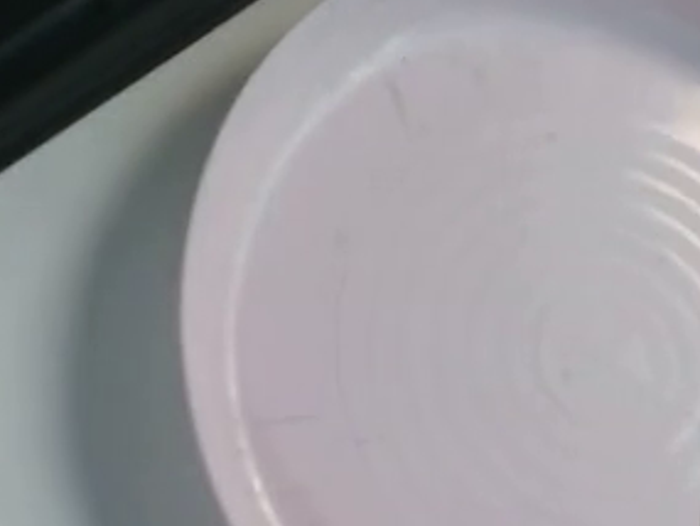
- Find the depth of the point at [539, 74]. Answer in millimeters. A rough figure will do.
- 348 mm
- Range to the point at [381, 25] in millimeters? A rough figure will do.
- 337 mm
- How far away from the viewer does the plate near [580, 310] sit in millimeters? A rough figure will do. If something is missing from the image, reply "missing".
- 329 mm
